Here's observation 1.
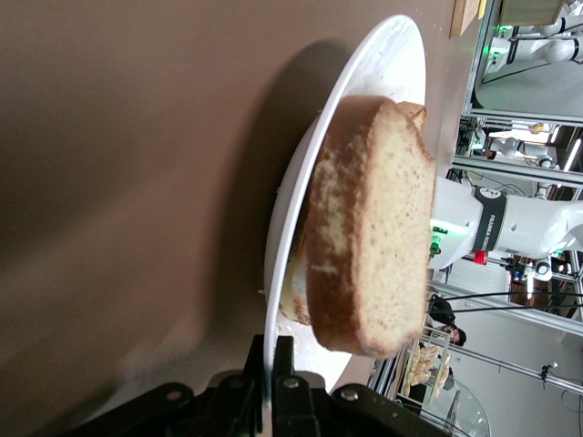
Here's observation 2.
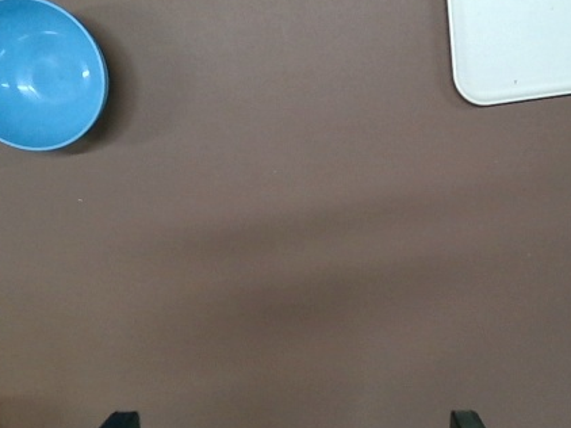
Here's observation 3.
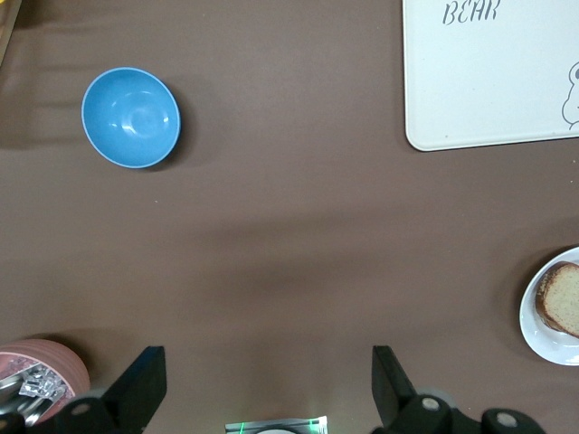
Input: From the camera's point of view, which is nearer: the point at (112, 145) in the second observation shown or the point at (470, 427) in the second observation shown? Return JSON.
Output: {"estimate": "point at (470, 427) in the second observation shown"}
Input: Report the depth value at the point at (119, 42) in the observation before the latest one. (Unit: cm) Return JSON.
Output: {"estimate_cm": 53.1}
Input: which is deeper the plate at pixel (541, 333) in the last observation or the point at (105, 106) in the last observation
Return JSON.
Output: {"estimate": "plate at pixel (541, 333) in the last observation"}
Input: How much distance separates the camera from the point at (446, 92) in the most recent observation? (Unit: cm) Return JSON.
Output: {"estimate_cm": 52.9}
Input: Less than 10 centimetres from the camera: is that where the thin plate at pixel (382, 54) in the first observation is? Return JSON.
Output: {"estimate": false}
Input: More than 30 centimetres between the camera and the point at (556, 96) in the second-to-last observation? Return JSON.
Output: {"estimate": true}
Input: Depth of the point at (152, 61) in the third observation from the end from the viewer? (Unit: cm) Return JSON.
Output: {"estimate_cm": 9.5}
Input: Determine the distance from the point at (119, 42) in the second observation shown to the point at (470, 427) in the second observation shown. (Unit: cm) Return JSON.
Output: {"estimate_cm": 50.4}
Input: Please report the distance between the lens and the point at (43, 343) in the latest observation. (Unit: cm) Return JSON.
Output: {"estimate_cm": 56.9}
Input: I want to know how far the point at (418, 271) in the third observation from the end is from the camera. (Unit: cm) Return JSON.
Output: {"estimate_cm": 18.2}
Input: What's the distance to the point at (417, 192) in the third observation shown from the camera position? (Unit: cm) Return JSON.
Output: {"estimate_cm": 56.3}
